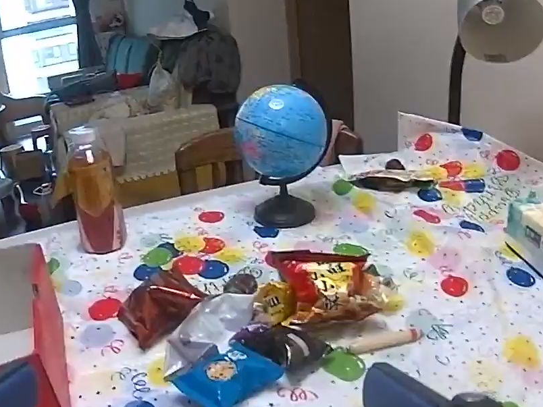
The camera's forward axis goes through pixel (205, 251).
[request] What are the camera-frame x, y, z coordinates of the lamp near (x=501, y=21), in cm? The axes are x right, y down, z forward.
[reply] (44.1, -33.5, 59.7)
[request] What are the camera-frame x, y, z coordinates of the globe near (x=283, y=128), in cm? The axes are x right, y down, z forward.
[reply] (10.9, -16.5, 67.8)
